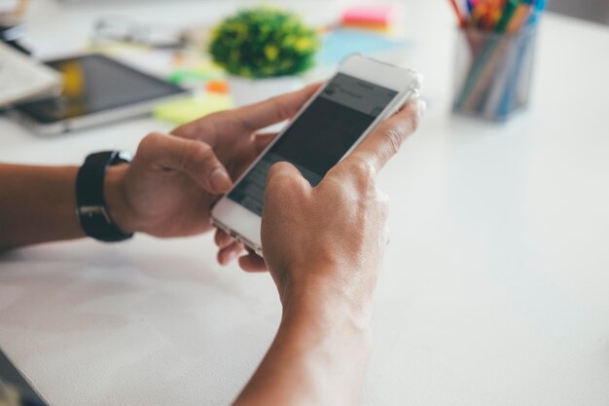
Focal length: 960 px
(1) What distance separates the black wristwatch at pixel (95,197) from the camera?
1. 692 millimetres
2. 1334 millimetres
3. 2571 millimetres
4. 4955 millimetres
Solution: 1
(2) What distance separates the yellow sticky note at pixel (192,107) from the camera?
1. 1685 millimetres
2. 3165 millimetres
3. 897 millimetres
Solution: 3
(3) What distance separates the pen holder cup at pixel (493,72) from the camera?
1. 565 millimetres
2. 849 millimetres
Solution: 2
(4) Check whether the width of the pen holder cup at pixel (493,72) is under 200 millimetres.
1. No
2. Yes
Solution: 2
